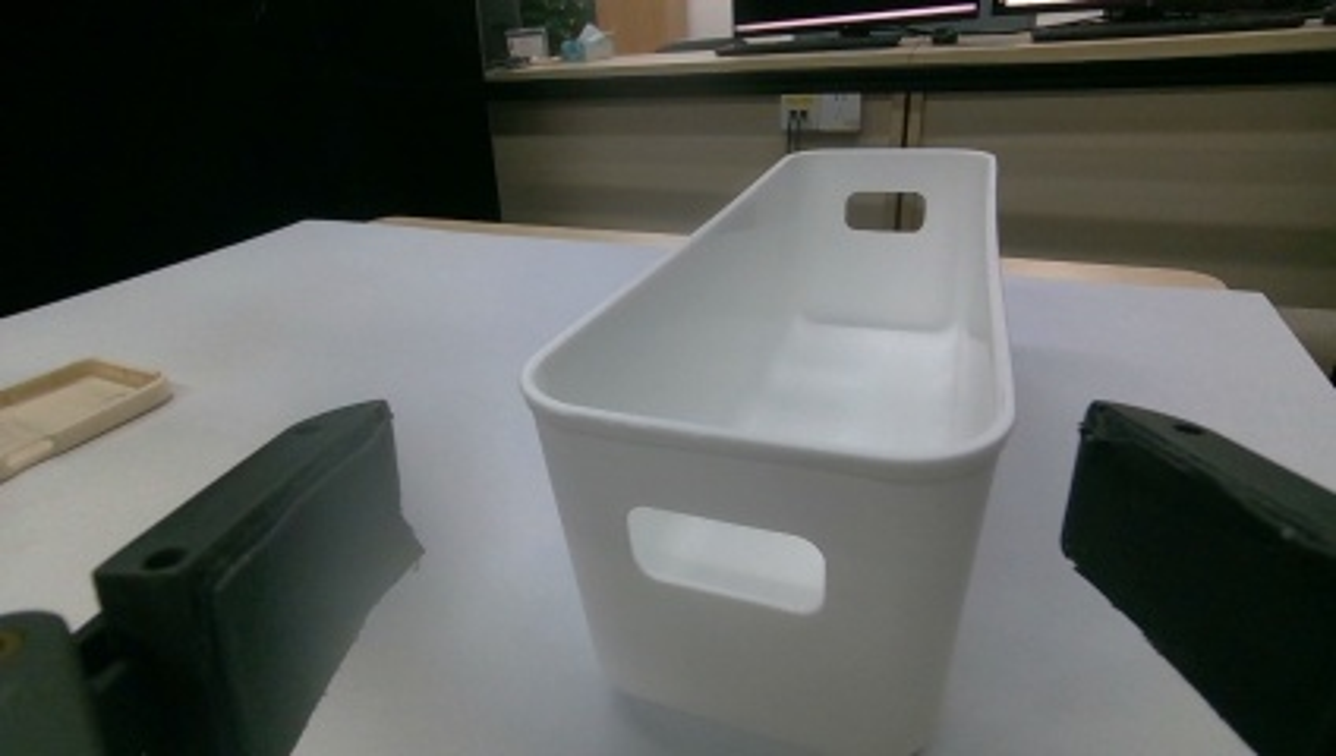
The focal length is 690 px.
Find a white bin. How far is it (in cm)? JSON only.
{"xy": [773, 401], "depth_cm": 31.8}
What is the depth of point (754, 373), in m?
0.32
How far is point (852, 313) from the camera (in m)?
0.38
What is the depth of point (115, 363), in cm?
39.1
